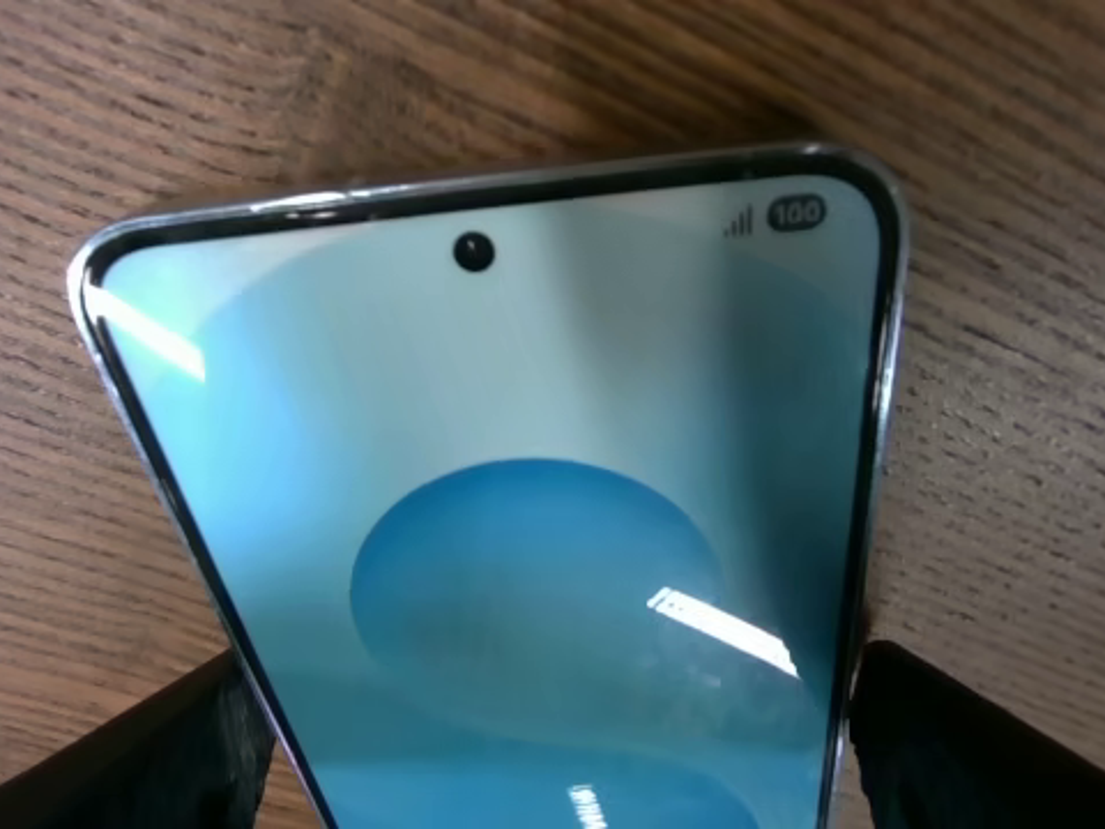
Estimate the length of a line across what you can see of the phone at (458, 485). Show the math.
Physical size: about 7.2 cm
Edges: (157, 485), (875, 485)
Size in pixels = 875 - 157 = 718 px
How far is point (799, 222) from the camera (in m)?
0.061
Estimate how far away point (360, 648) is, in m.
0.085
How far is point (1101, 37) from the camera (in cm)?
6.3
